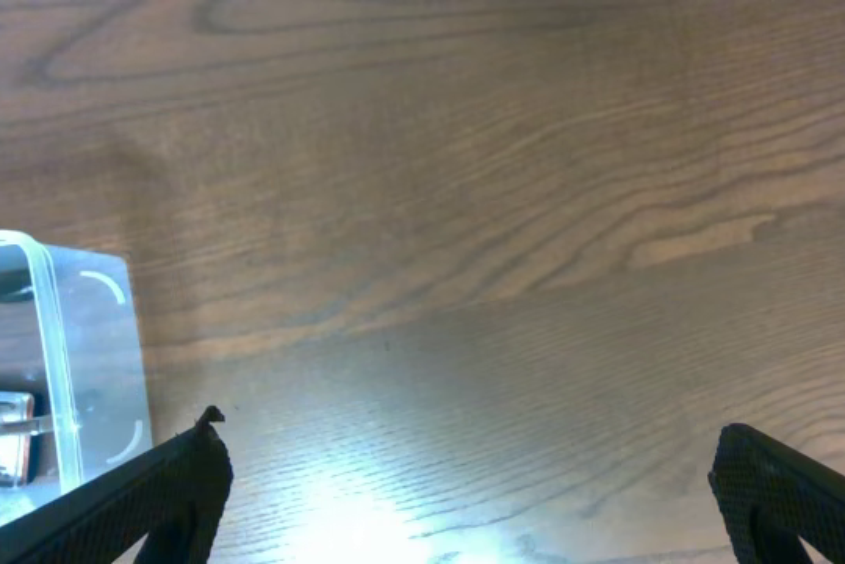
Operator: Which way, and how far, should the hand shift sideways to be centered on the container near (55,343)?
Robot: Left: 23.7 cm
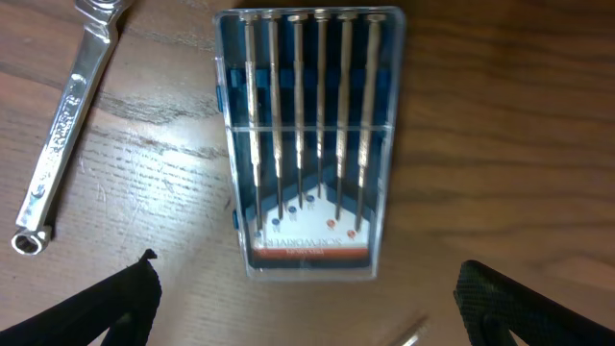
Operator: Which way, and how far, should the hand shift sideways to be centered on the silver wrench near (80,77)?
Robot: Left: 10.0 cm
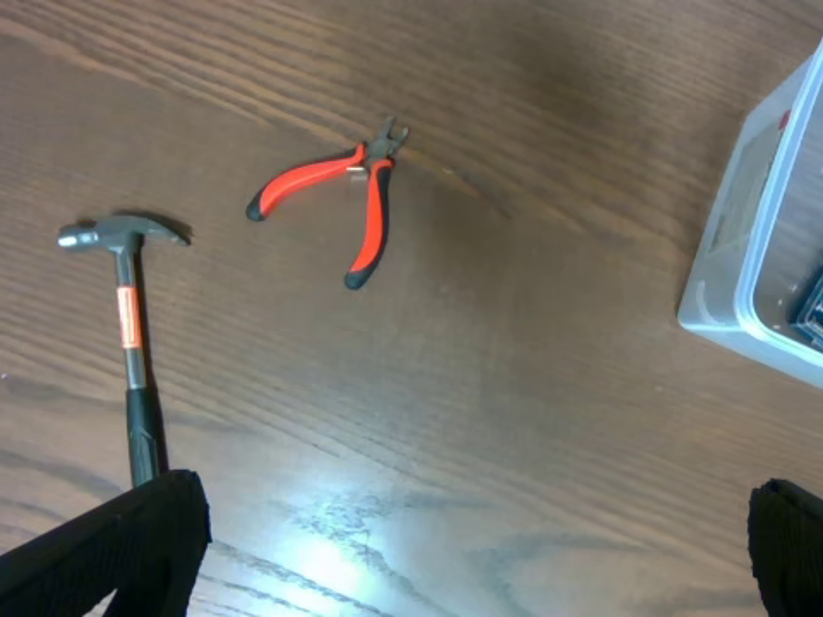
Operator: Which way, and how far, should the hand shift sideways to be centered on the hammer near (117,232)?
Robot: Left: 21.2 cm
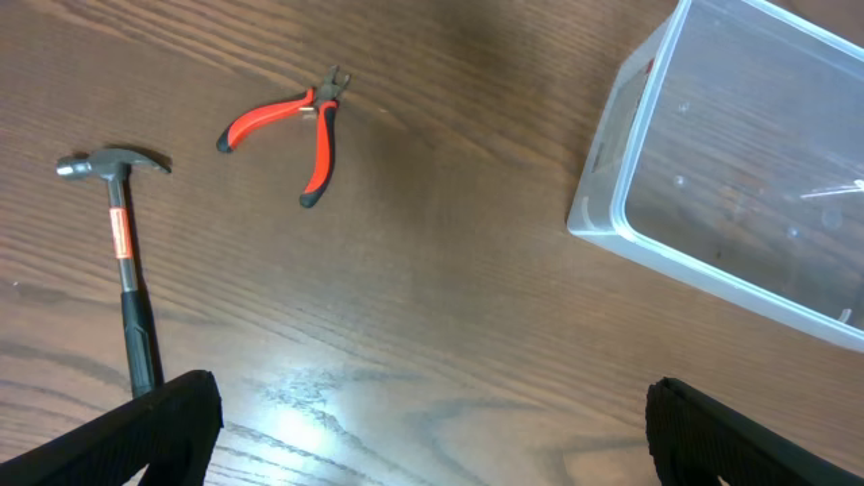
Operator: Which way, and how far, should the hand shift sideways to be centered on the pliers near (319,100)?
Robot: Left: 8.9 cm
